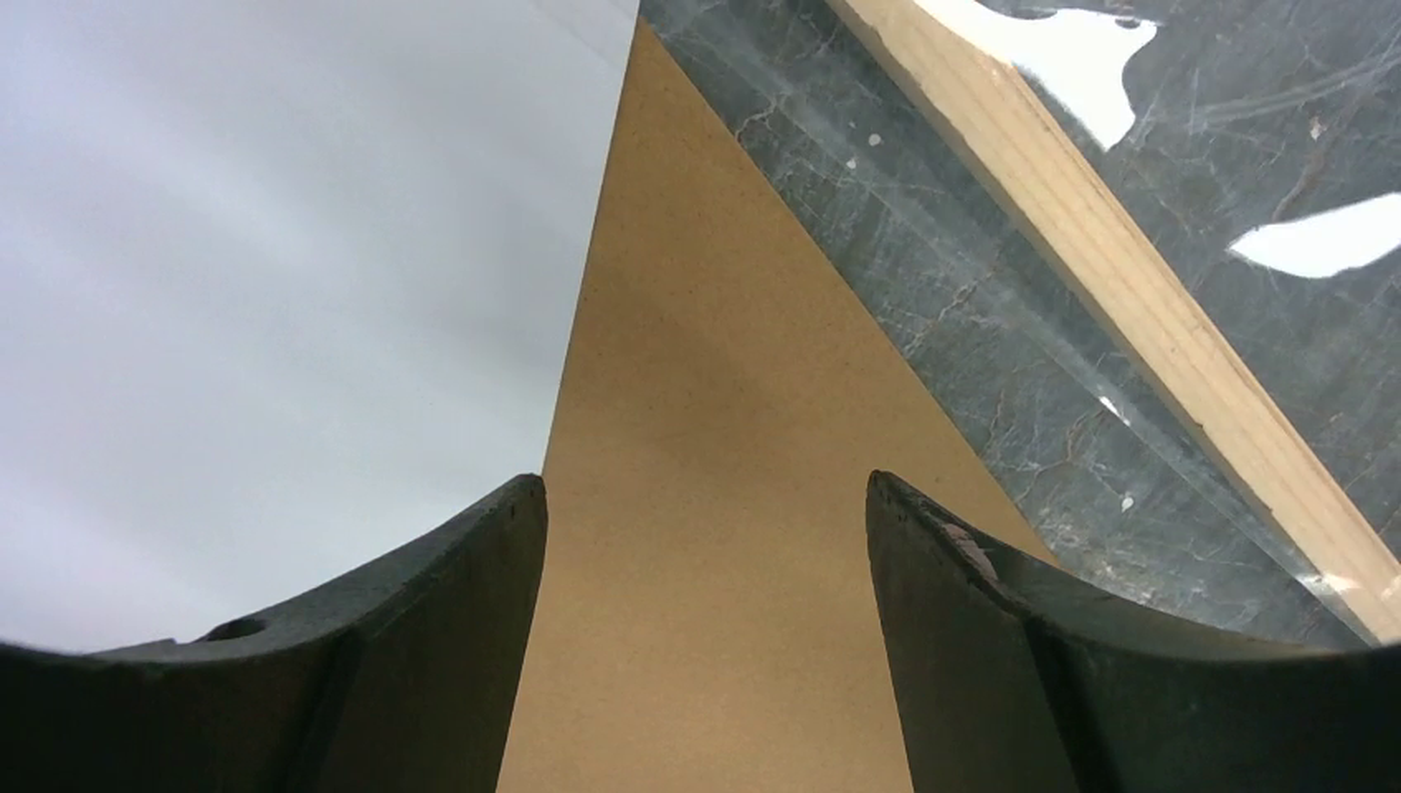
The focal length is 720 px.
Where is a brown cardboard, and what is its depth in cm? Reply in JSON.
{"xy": [707, 678], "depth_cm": 23.9}
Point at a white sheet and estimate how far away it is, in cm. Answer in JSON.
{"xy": [304, 172], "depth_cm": 17.3}
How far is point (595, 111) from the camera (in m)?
0.166
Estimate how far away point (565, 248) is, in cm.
18.0
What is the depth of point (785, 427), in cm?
20.1
